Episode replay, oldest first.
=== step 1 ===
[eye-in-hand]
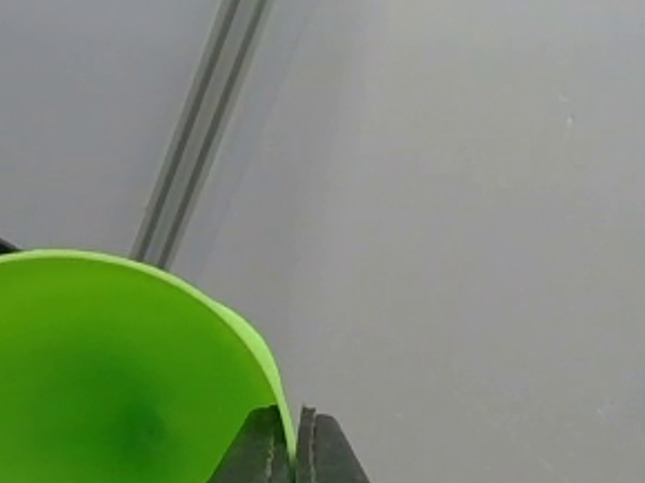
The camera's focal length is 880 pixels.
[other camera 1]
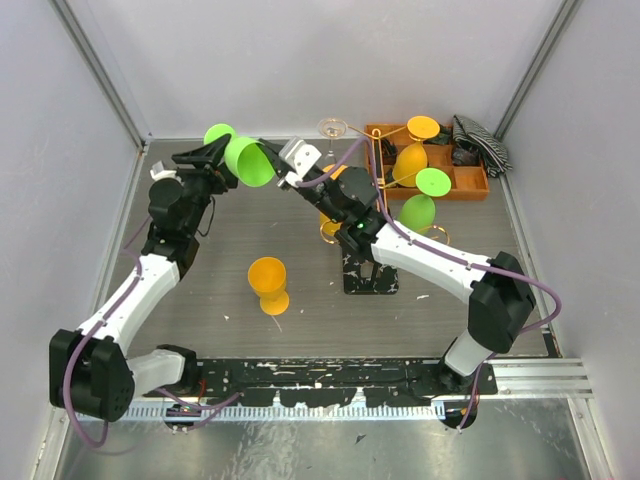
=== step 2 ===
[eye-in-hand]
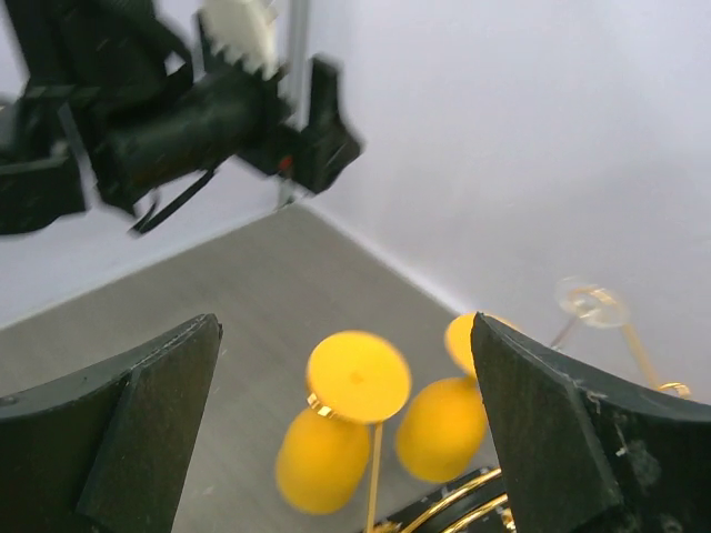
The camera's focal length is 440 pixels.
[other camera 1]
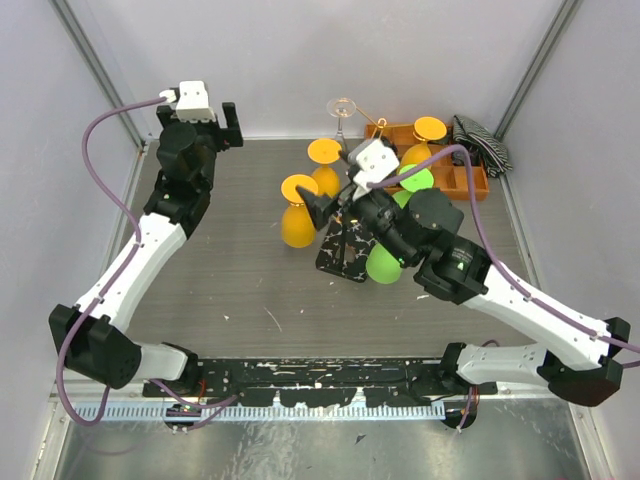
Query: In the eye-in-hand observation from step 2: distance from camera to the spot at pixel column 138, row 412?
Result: About 9.4cm
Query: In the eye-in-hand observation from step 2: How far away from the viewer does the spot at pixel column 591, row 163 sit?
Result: About 57.1cm
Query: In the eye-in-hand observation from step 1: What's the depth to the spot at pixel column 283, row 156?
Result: About 73.6cm
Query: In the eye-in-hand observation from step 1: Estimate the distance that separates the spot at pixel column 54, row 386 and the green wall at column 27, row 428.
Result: About 1.0cm
